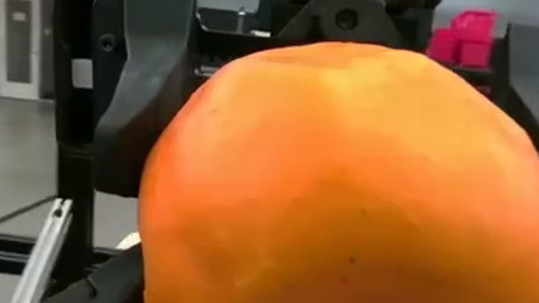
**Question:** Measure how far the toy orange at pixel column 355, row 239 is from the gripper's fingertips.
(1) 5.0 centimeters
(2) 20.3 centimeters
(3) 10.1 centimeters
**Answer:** 1

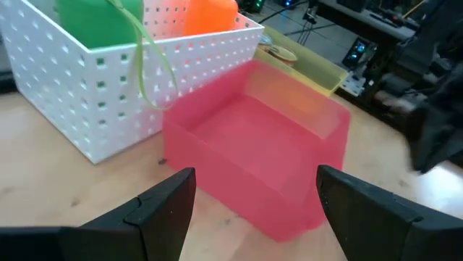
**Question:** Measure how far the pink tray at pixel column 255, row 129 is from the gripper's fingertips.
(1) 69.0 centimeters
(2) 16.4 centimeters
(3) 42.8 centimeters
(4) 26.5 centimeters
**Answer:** 4

